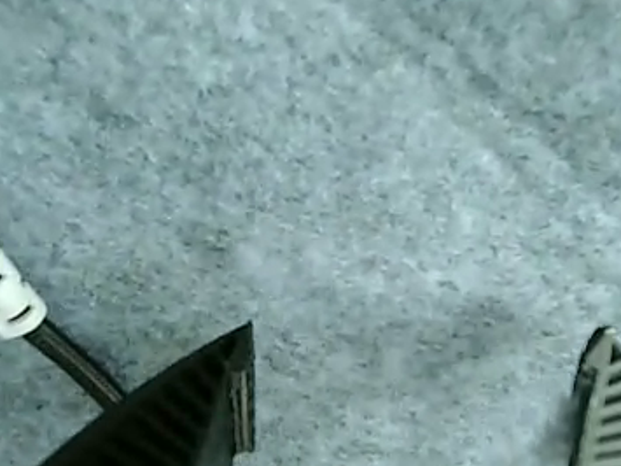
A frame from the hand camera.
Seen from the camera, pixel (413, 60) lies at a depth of 0.108 m.
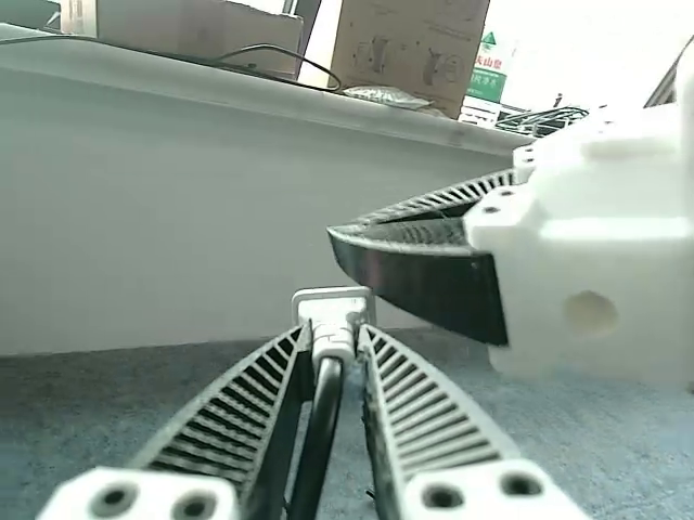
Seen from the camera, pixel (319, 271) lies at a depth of 0.538 m.
